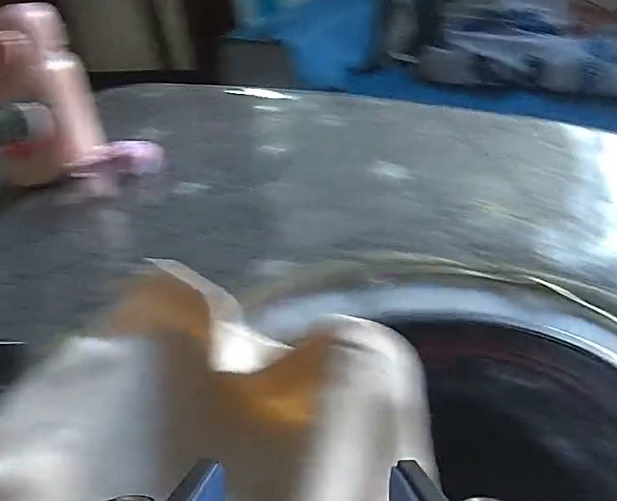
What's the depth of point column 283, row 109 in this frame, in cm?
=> 56.6 cm
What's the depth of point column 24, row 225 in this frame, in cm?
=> 46.2 cm
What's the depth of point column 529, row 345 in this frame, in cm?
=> 27.2 cm
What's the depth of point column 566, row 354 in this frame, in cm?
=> 26.3 cm
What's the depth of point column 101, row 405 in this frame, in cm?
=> 27.5 cm
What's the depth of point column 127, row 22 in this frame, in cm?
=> 280.3 cm
